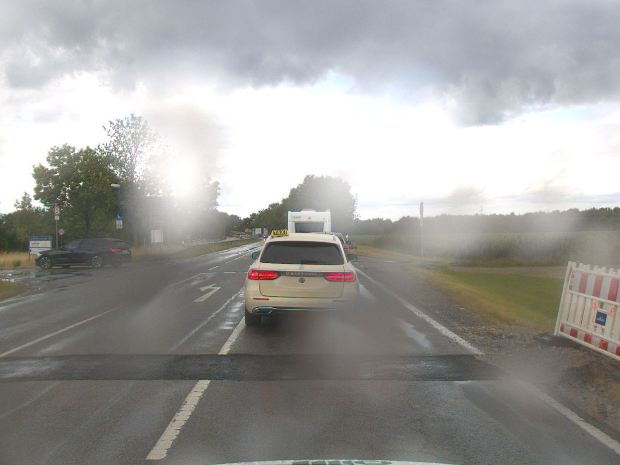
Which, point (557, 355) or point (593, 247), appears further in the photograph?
point (593, 247)

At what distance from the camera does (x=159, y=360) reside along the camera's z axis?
7523 millimetres

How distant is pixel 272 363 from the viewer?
29.5 feet

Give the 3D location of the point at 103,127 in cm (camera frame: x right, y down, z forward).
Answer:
(-1855, -896, 5606)

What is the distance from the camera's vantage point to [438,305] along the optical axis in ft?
46.0

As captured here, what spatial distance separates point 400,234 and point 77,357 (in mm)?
68702

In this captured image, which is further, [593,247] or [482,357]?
[593,247]

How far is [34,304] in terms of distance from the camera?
1456 cm

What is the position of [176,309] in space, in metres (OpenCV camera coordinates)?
(-2.66, 1.47, 12.44)

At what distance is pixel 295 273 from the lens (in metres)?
9.19

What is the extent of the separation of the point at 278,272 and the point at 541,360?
3.77 metres

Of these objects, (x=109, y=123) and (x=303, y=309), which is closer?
(x=303, y=309)

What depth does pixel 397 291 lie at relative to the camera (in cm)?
1624

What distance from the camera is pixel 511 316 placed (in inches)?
465

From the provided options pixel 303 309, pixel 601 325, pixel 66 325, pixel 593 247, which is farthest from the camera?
pixel 593 247

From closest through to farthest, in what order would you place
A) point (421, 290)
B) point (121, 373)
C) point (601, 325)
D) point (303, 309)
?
point (121, 373) < point (601, 325) < point (303, 309) < point (421, 290)

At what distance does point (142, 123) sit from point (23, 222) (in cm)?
2103

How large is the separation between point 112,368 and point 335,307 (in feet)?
10.8

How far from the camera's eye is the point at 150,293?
634 inches

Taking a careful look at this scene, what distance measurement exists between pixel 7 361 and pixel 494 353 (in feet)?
19.9

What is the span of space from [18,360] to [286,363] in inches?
138

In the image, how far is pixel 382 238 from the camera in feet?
255

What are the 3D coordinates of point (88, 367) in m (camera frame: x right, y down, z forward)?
(-2.53, 1.46, 7.15)
